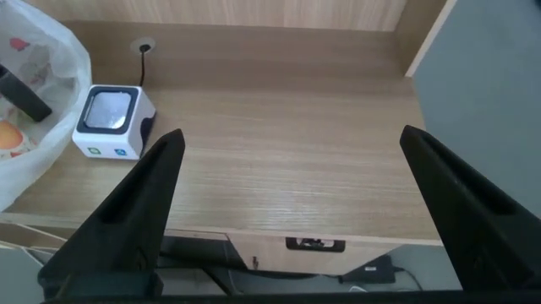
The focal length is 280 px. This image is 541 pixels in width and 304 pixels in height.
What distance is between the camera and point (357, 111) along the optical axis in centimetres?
47.3

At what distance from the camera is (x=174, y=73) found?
0.51 metres

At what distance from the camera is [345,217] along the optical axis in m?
0.39

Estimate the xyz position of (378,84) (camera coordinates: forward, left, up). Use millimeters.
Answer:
(502, -199, 118)

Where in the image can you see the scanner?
(111, 122)

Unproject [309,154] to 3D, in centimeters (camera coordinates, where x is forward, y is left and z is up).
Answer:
(43.0, -6.4, -0.8)

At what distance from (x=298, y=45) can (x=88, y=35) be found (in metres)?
0.43

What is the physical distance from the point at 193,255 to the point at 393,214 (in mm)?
753

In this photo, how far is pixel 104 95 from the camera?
41.6 centimetres

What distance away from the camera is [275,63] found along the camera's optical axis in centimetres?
53.0

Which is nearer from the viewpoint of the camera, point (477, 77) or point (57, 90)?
point (57, 90)

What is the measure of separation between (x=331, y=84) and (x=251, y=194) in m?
0.26

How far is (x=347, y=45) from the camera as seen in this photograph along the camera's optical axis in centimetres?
55.5

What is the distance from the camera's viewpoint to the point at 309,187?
404 mm

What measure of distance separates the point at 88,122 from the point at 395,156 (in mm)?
459

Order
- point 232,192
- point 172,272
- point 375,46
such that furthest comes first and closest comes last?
1. point 172,272
2. point 375,46
3. point 232,192

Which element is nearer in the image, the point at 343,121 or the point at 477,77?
the point at 343,121

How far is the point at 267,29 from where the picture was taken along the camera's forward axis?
58.0cm
